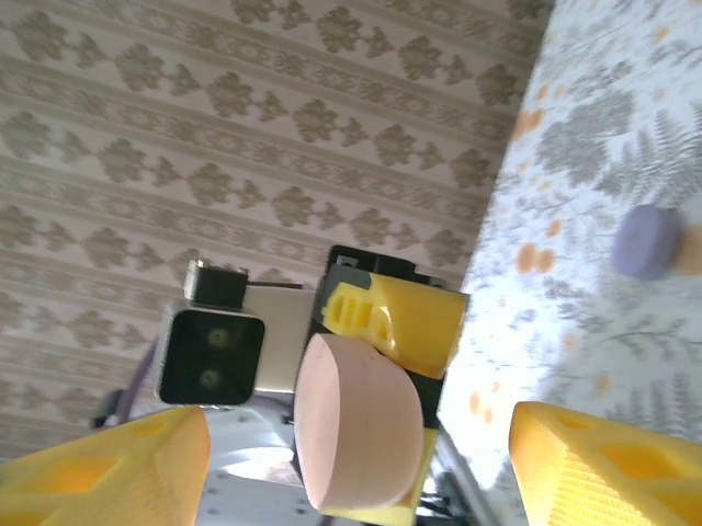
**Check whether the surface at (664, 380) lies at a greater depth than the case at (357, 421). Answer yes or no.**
Yes

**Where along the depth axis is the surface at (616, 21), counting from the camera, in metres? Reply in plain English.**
The surface at (616, 21) lies at roughly 0.469 metres from the camera.

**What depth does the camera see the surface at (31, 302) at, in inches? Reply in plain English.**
Looking through the camera, the surface at (31, 302) is about 27.0 inches away.

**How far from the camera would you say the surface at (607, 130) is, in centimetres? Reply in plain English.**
From the viewpoint of this photo, the surface at (607, 130) is 44.2 centimetres away.

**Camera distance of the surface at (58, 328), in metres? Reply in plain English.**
The estimated depth of the surface at (58, 328) from the camera is 0.699 metres.

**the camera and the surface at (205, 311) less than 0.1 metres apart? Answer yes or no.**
No

